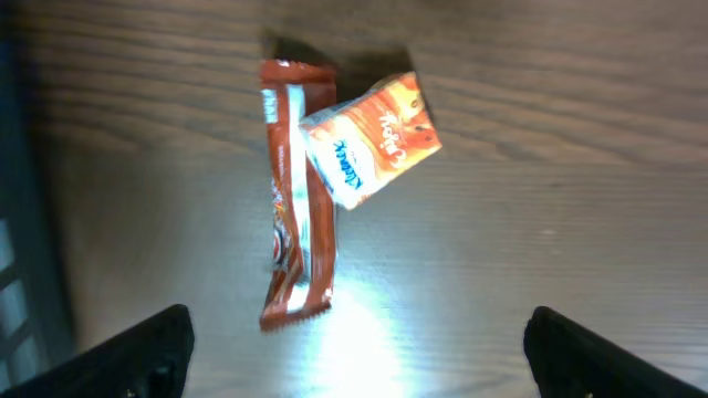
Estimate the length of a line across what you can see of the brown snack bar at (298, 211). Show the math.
Real size ≈ 16.2 cm
Opposite edges: (298, 63), (298, 318)
Size in pixels = 318 - 63 = 255 px
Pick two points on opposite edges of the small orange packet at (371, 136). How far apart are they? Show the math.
Real size ≈ 4.9 cm
Opposite edges: (354, 99), (392, 179)
Size in pixels = sqrt((392 - 354)^2 + (179 - 99)^2) = 89 px
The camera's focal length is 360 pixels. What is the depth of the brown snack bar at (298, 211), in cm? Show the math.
Depth = focal length * real size / size in pixels = 360 * 16.2 / 255 = 22.9 cm
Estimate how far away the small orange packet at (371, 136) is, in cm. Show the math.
Depth = focal length * real size / size in pixels = 360 * 4.9 / 89 = 19.8 cm
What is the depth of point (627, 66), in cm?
24.2
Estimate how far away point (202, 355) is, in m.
0.275
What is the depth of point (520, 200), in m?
0.260
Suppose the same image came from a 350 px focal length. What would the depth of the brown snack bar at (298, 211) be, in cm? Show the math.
Depth = focal length * real size / size in pixels = 350 * 16.2 / 255 = 22.2 cm
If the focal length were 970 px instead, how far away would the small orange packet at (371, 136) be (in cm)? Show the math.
Depth = focal length * real size / size in pixels = 970 * 4.9 / 89 = 53.4 cm
